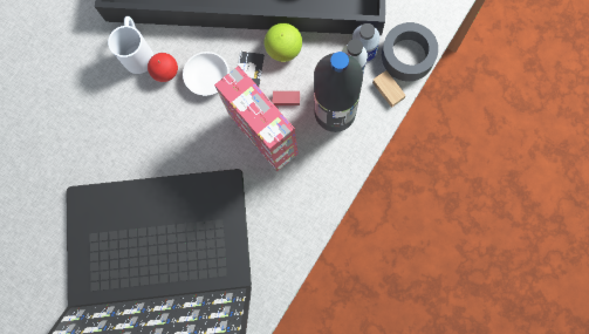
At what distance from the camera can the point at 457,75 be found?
2.348 metres

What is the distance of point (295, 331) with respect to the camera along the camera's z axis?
2197 mm

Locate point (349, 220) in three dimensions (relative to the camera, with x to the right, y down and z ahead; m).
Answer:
(0.190, 0.185, 2.261)

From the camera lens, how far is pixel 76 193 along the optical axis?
53.14 inches

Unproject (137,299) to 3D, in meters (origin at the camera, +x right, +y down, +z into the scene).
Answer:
(-0.301, 0.254, 1.301)

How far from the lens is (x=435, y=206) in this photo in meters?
2.259

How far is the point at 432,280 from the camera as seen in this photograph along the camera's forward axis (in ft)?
7.254

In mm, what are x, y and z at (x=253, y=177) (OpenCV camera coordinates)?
(-83, 21, 1355)

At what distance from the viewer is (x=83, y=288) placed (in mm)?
1313

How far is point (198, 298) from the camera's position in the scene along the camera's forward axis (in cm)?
127.3

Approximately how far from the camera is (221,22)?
1.396 meters

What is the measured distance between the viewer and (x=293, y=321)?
220.4cm

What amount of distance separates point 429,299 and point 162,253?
1164mm
